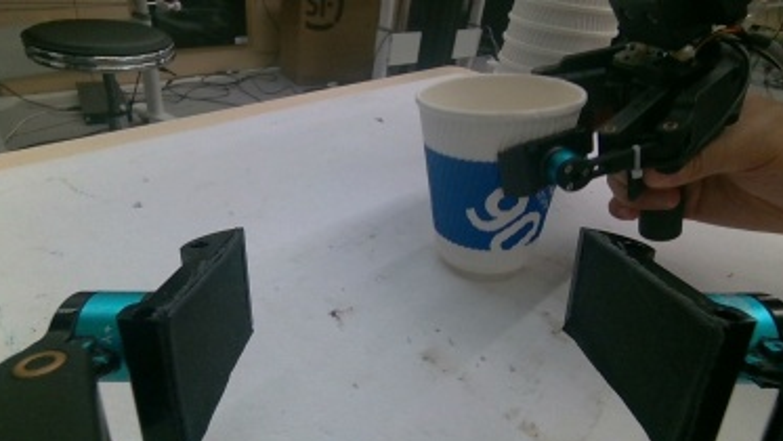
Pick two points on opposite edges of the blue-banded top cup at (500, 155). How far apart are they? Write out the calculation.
True span ≈ 11.1 cm
Endpoints: (500, 74), (500, 274)
Span in the image = 274 - 74 = 200 px
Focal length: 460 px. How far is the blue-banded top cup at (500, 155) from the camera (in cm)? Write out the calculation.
Depth = focal length * true span / span in the image = 460 * 11.1 / 200 = 25.5 cm
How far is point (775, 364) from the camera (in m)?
0.069
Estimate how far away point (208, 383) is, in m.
0.083
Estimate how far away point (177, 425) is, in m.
0.073
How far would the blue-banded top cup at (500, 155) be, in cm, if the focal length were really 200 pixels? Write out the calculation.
Depth = focal length * true span / span in the image = 200 * 11.1 / 200 = 11.1 cm
